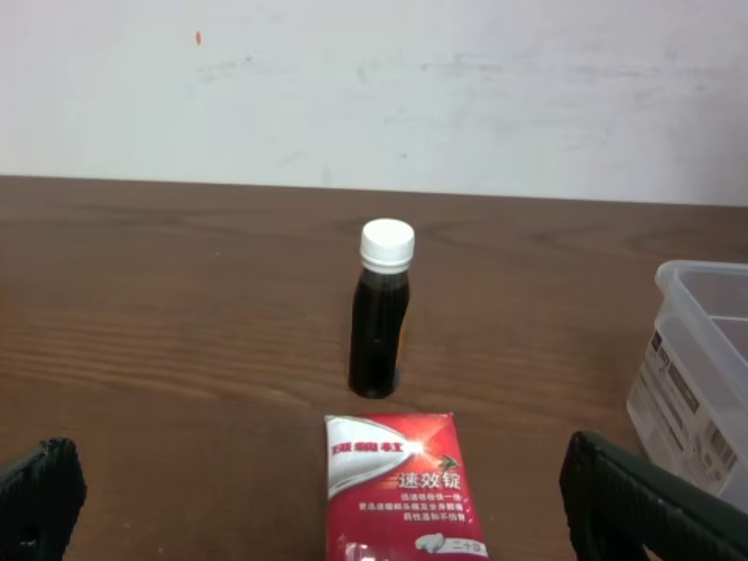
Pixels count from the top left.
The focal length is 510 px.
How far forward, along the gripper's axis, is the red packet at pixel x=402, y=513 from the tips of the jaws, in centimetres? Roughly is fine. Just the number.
8
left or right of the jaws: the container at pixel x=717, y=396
right
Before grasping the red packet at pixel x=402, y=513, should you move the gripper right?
Yes
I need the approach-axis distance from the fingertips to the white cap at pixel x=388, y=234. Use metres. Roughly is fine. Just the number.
0.19
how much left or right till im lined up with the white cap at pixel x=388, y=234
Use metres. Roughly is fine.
0.04 right
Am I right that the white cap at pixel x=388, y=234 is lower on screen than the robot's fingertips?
No
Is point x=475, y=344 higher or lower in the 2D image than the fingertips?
Higher
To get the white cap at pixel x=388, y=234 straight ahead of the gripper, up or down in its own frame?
down
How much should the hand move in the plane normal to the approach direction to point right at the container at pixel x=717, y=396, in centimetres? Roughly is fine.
19 right, then 8 down
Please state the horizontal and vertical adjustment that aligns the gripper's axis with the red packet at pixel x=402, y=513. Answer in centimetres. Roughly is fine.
4 right, then 12 down
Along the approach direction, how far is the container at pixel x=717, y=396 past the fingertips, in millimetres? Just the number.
112
